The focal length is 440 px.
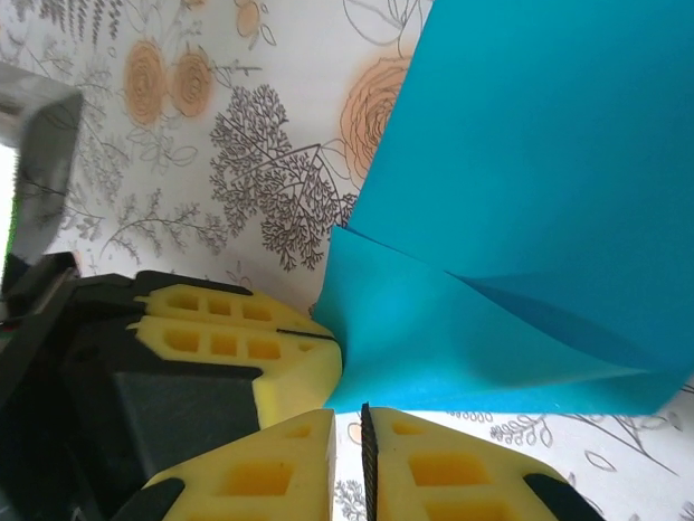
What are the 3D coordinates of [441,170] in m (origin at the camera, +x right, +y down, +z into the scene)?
(0.026, -0.025, 0.121)

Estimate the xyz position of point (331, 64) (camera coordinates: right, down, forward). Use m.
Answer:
(-0.005, -0.063, 0.141)

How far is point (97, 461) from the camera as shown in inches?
4.67

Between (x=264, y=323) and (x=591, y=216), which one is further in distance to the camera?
(x=264, y=323)

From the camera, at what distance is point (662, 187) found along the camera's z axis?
0.298 feet

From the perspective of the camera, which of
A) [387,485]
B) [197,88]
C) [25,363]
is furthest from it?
[197,88]

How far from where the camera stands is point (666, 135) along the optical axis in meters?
0.09

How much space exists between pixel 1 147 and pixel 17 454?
0.06 m

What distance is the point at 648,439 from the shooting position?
0.324ft

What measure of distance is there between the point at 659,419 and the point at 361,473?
3.75 inches

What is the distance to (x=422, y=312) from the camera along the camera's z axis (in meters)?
0.13

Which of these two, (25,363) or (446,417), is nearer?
(25,363)

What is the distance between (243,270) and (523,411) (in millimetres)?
118

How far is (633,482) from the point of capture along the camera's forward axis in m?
0.10

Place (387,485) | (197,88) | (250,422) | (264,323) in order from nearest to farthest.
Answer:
(387,485)
(250,422)
(264,323)
(197,88)

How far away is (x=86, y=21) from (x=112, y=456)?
23.8 cm

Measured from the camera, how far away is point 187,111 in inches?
7.56

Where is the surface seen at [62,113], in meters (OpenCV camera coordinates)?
(-0.068, -0.035, 0.103)

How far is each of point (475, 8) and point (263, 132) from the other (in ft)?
0.28

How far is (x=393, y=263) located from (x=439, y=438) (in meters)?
0.07

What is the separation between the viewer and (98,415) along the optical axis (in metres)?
0.11

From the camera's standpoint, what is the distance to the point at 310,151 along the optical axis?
15.1 centimetres

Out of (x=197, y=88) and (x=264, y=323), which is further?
(x=197, y=88)
